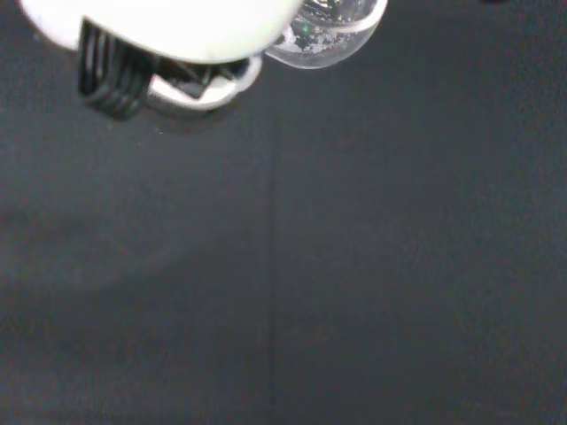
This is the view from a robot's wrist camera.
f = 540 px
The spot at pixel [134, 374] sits 322 millimeters from the camera.
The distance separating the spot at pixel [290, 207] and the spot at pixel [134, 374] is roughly 159 millimeters.
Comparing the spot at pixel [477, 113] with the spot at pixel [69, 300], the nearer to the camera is the spot at pixel [69, 300].
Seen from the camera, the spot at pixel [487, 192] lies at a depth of 453 millimeters.
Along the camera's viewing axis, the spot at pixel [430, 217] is 427 millimeters out.
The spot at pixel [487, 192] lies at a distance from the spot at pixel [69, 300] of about 330 millimeters.
